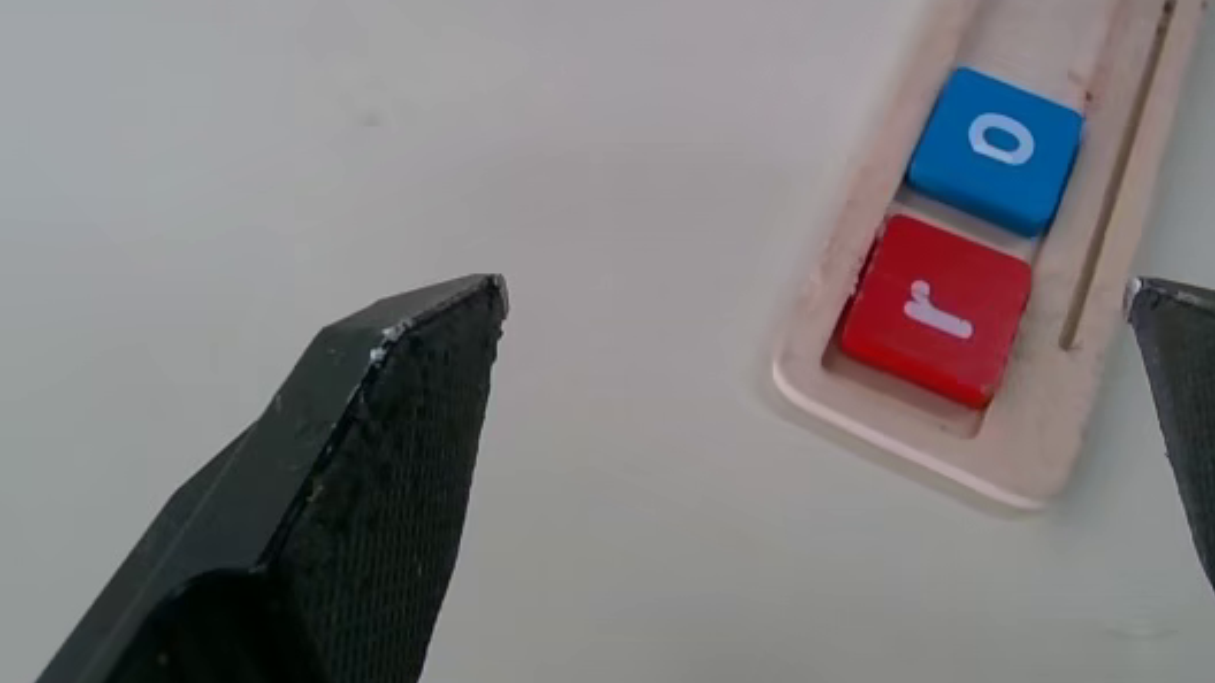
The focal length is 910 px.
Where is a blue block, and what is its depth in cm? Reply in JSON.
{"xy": [995, 155], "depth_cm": 19.3}
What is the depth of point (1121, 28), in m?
0.219
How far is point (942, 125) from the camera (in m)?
0.196
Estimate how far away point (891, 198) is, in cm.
19.0
